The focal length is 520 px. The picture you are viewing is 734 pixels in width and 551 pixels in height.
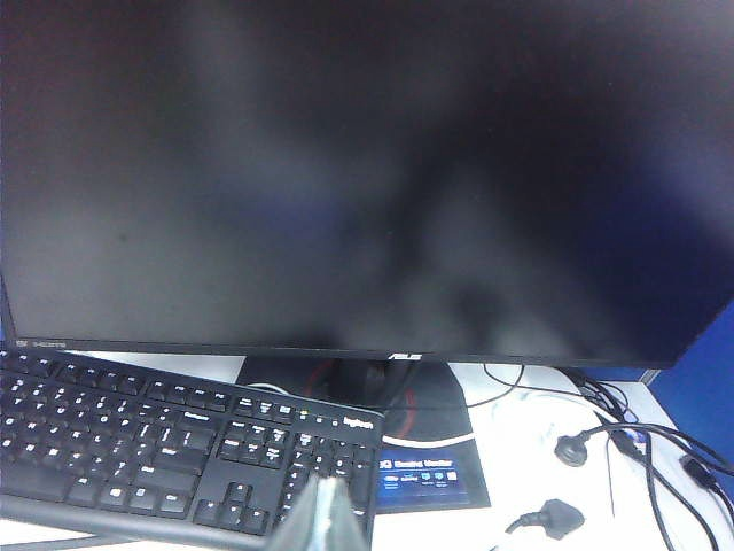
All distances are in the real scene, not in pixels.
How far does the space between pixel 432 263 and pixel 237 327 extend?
0.162 meters

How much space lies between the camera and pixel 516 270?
1.365ft

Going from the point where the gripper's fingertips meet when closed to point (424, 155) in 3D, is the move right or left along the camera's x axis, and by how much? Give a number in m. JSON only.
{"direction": "right", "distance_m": 0.040}

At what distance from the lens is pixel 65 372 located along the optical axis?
19.49 inches

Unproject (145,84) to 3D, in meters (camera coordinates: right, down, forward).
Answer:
(-0.123, -0.102, 0.279)

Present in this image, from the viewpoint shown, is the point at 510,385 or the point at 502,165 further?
the point at 510,385

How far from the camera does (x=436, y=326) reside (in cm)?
44.9

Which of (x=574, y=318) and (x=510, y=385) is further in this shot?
(x=510, y=385)

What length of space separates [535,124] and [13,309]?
1.228 ft

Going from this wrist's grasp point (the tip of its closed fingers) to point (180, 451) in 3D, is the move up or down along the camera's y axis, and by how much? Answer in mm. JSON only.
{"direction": "down", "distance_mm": 116}

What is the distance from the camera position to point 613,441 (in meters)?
0.647

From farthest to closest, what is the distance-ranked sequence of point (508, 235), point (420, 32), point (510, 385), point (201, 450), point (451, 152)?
point (510, 385) > point (201, 450) > point (508, 235) > point (451, 152) > point (420, 32)

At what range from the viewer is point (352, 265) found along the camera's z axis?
15.22 inches

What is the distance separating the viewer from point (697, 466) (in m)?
0.713

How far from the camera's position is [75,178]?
1.013 feet

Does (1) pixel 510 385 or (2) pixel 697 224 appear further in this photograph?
(1) pixel 510 385

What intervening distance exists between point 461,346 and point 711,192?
229 millimetres

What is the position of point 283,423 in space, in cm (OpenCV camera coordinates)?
(-9.0, 14.1, 50.3)

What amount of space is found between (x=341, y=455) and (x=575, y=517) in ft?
0.751

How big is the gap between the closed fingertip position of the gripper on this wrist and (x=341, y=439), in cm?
42.6

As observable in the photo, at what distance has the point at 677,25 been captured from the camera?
0.299m

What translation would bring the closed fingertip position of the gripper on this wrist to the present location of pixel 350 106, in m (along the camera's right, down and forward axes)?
(-0.006, -0.137, 0.208)

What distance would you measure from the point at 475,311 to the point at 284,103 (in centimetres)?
23.8

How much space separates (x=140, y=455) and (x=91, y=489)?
4.4cm

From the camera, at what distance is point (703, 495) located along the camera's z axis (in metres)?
0.691

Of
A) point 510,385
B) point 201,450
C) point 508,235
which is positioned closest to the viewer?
point 508,235

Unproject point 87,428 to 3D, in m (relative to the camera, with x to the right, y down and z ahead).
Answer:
(-0.254, 0.133, 0.460)
